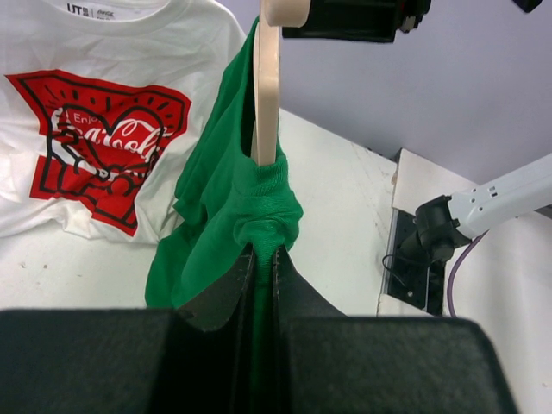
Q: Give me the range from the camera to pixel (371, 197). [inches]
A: 28.4 in
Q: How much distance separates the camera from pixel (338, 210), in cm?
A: 67.5 cm
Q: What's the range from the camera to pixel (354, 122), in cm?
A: 81.0 cm
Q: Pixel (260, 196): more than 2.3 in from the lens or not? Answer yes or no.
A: Yes
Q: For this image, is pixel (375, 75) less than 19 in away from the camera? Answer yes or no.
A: No
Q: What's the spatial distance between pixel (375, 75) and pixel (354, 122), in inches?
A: 5.0 in
